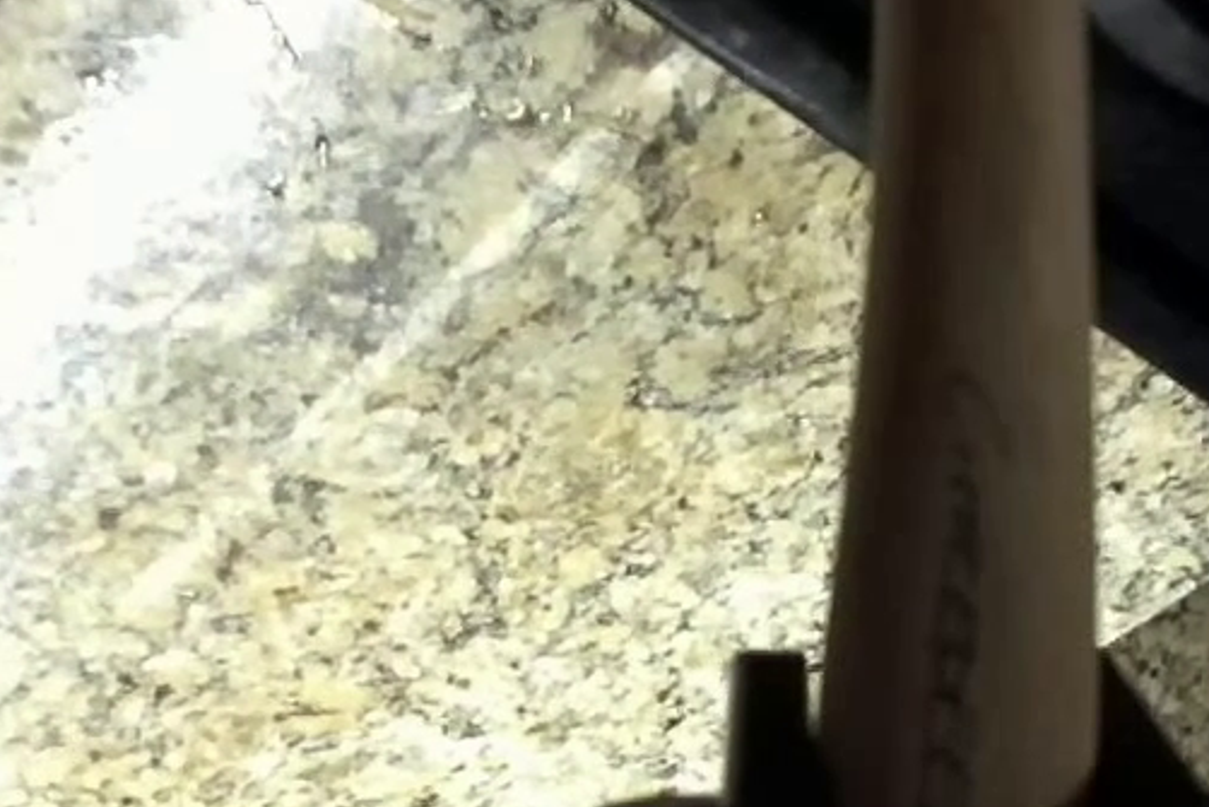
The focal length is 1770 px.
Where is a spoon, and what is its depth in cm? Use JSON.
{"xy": [981, 256], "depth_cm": 14.1}
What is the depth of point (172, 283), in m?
0.435
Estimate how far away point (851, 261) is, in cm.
47.5
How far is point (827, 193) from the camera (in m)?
0.454
